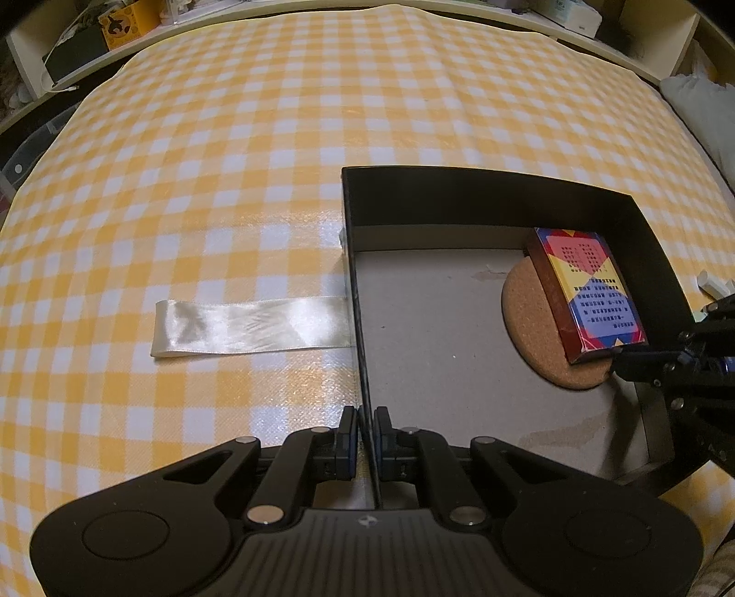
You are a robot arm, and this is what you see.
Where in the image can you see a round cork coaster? (535, 321)
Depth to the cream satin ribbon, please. I'd estimate 18.2 cm.
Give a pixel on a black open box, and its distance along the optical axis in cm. (483, 197), 17.1 cm
